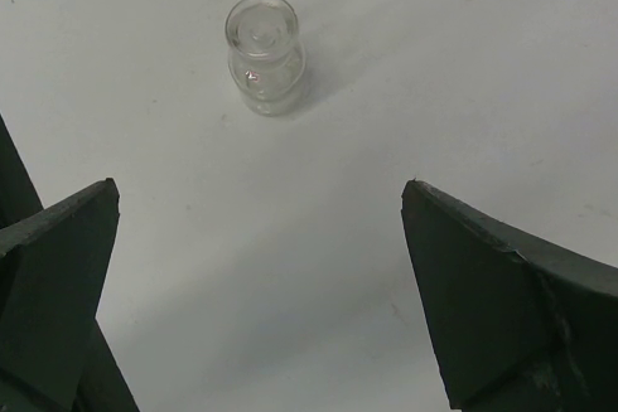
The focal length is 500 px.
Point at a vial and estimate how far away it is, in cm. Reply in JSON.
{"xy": [266, 56], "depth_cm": 25.4}
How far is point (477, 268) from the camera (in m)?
0.097
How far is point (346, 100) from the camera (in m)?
0.332
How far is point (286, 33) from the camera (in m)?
0.254
